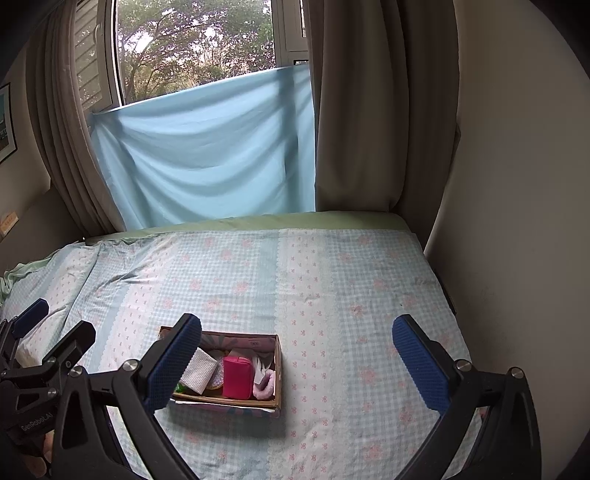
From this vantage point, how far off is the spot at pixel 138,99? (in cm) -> 74.1 cm
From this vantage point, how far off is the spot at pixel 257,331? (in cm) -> 58.4 cm
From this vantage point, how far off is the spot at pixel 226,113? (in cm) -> 84.0 cm
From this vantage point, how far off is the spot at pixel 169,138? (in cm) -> 88.5 cm
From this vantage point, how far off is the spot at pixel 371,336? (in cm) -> 54.6 cm
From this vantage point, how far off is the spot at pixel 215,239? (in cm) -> 86.4 cm
